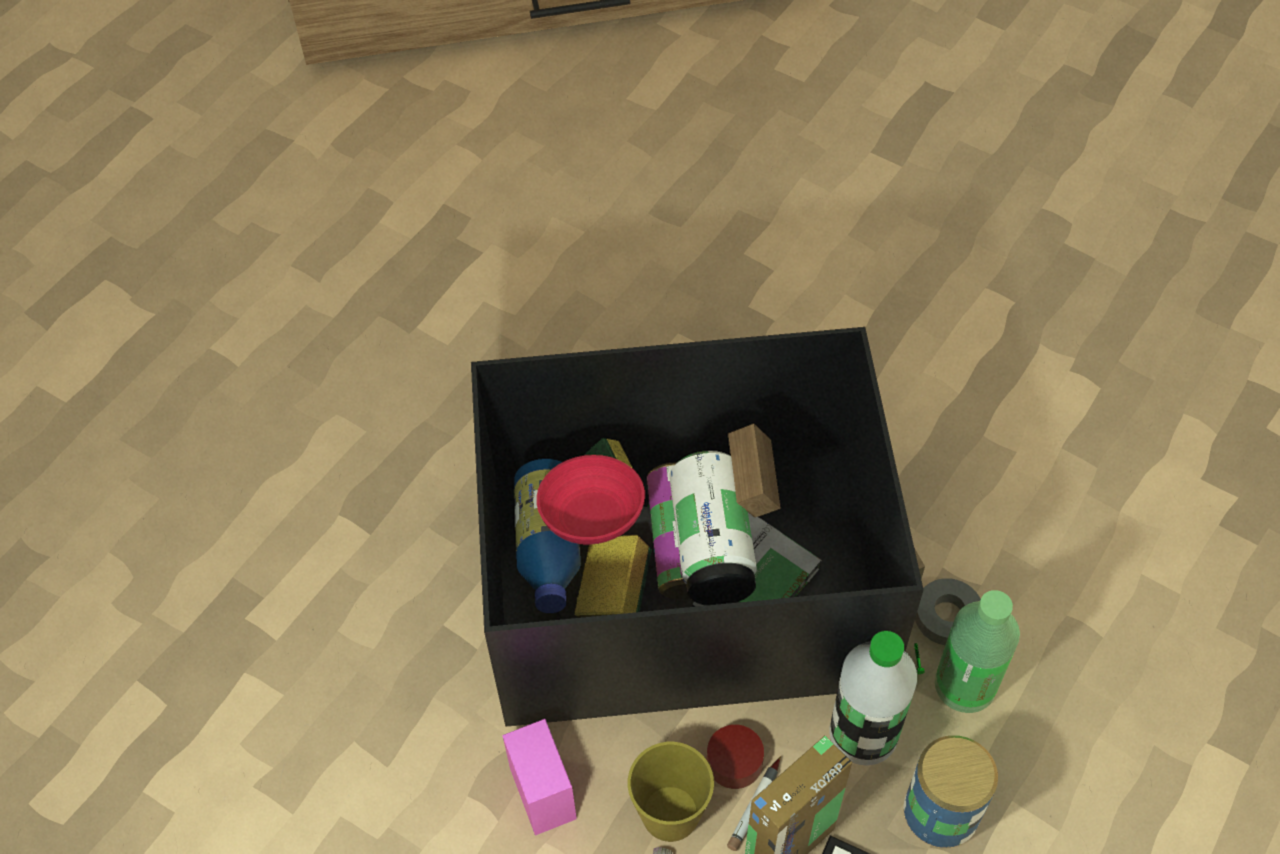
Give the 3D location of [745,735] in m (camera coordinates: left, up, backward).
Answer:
(-0.105, -0.306, -1.555)

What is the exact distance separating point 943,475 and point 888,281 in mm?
278

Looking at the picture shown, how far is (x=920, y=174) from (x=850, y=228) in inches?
5.11

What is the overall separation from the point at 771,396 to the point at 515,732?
0.450m

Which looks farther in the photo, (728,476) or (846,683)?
(728,476)

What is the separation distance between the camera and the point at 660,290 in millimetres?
1897

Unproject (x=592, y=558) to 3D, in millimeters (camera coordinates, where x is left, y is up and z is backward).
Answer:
(49, -137, -1629)

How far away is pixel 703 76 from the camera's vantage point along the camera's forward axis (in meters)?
2.094

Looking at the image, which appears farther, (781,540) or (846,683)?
(781,540)

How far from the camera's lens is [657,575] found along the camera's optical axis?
1598mm

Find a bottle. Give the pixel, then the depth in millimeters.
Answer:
[977,653], 1488 millimeters

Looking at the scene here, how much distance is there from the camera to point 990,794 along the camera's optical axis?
1436 millimetres

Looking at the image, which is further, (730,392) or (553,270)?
(553,270)

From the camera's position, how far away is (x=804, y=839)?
4.785ft

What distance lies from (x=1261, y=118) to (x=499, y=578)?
46.23 inches

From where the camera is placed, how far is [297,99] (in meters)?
2.082

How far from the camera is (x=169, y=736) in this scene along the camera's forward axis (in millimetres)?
1594

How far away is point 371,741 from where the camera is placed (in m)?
1.588
